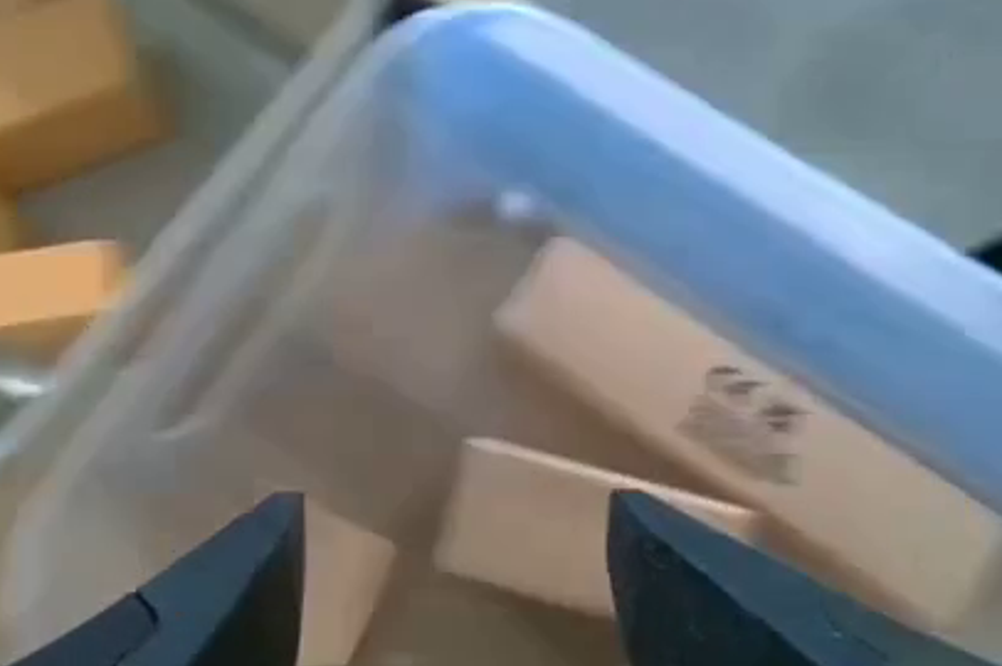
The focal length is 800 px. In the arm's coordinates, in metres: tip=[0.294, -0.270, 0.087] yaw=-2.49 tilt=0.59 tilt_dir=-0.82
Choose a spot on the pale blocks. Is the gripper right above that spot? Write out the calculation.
Pale blocks: at (534, 534)
Where the gripper would land: (457, 542)
Gap right in the picture ≈ 0.016 m
Gap up in the picture ≈ 0.001 m
Picture right, in the arm's axes = (cos(yaw), sin(yaw)) = (cos(-2.49), sin(-2.49)) = (-0.795, -0.606)
Picture up, in the arm's axes = (-sin(yaw), cos(yaw)) = (0.606, -0.795)
Move = gap right × picture right + gap up × picture up = 0.016 × (-0.795, -0.606) + 0.001 × (0.606, -0.795) = (-0.012, -0.010) m
Target = tip + move = (0.294, -0.270) + (-0.012, -0.010) = (0.282, -0.280) m
Distance to move = √((-0.012)² + (-0.010)²) = 0.016 m
Lined up (within 0.02 m)? 0.016 < 0.02, so yes
